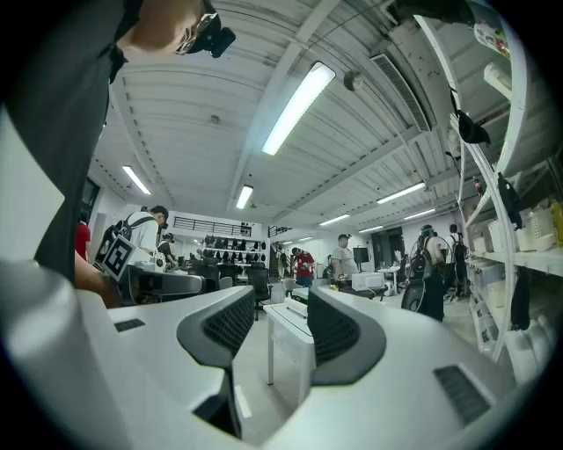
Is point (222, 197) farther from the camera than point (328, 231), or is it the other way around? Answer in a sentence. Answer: Point (328, 231) lies farther out.
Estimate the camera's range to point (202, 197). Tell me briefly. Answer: Maybe 349 cm.
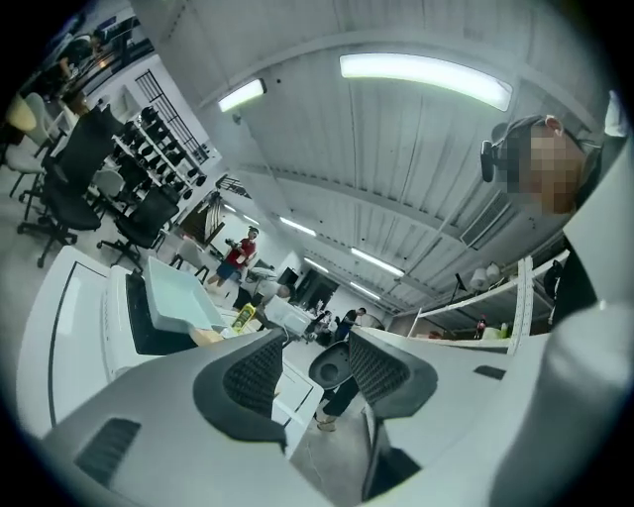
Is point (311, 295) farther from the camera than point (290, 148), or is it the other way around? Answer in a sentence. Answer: Point (311, 295) lies farther out.
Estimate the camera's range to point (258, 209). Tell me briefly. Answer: Maybe 452 cm.
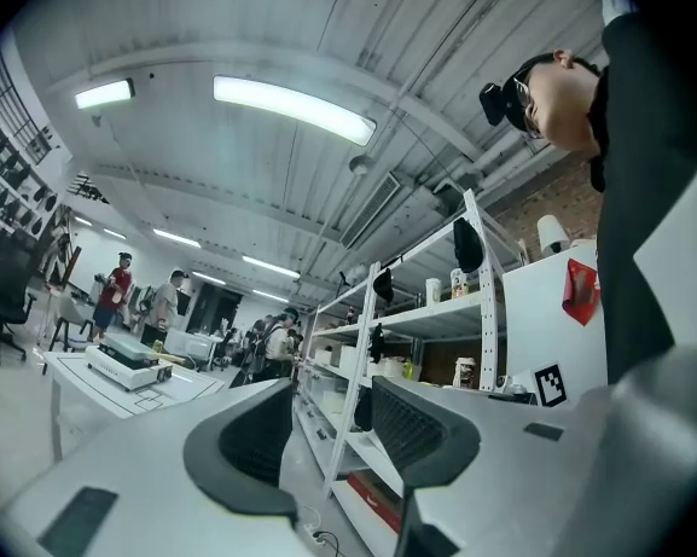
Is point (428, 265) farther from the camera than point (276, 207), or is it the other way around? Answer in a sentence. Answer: Point (276, 207) lies farther out.
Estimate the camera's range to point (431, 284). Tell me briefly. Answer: Maybe 99 cm.
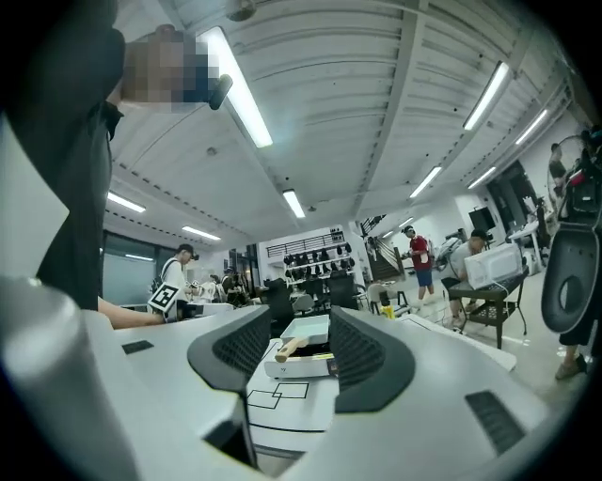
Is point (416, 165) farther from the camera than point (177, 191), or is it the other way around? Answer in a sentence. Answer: Point (416, 165) lies farther out.
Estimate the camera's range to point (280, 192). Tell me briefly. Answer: Maybe 264 cm.
